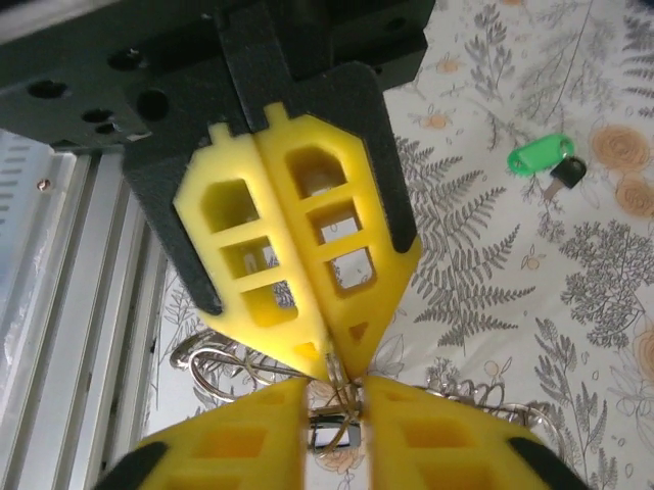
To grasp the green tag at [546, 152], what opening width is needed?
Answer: 0.8 in
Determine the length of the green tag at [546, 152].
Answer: 1.9 in
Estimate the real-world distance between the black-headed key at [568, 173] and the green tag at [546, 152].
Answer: 0.8 in
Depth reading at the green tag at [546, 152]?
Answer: 11.0 in
